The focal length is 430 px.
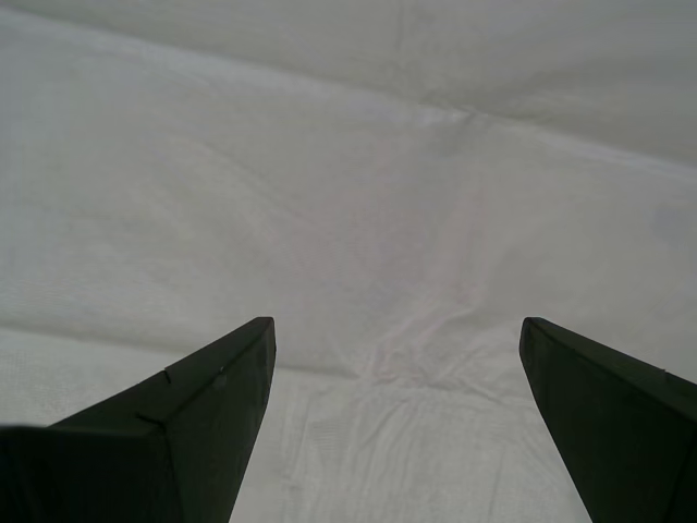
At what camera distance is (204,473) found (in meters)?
0.069

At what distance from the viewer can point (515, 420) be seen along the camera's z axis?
11.26 inches

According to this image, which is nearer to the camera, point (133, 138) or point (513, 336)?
point (133, 138)

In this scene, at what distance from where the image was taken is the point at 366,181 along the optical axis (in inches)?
10.58

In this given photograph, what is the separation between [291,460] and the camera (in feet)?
0.904

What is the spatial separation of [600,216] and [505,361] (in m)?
0.116

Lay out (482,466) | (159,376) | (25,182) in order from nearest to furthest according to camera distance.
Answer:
(159,376) → (25,182) → (482,466)

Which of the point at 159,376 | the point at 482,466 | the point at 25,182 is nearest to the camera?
the point at 159,376

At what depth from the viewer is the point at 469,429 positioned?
28.3cm

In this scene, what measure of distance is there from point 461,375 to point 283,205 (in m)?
0.159

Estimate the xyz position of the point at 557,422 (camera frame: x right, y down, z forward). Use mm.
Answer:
(42, 33, 89)

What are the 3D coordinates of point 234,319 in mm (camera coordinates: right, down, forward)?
(-76, 34, 266)

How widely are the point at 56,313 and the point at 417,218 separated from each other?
22.7cm

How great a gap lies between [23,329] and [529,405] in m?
0.322

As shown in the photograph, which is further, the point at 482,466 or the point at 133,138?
the point at 482,466

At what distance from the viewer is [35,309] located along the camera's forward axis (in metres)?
0.252

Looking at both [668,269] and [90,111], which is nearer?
[90,111]

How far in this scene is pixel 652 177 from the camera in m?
0.286

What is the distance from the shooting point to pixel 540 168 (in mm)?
279

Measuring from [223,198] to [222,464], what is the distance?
0.209 m

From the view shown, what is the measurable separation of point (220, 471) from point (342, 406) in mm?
209

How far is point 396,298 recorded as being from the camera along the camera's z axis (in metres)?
0.275

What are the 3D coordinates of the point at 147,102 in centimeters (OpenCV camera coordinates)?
(-12.5, -9.7, 25.3)
